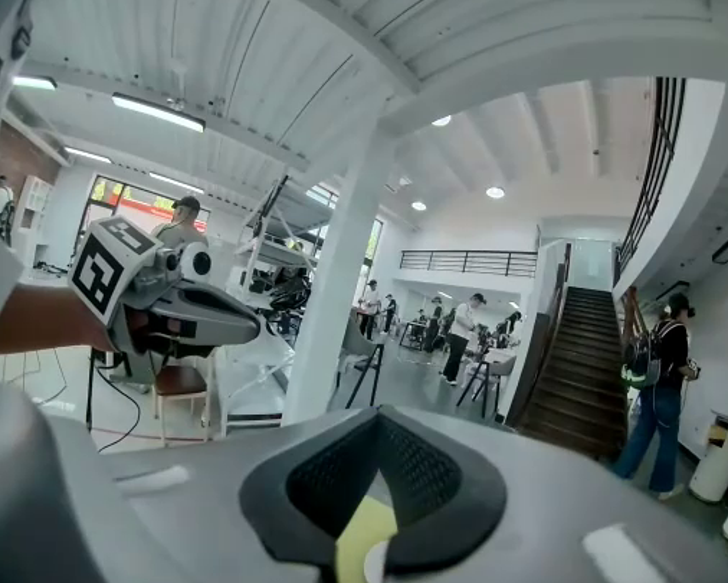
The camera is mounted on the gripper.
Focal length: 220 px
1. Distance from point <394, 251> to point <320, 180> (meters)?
Approximately 5.405m.
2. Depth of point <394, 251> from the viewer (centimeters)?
Close to 785.1cm.
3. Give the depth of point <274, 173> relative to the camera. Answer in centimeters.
331.0cm.
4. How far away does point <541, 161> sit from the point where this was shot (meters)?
Point <541, 161> sits about 4.409m away.
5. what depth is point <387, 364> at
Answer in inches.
141.6in or so.
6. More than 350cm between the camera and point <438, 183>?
yes
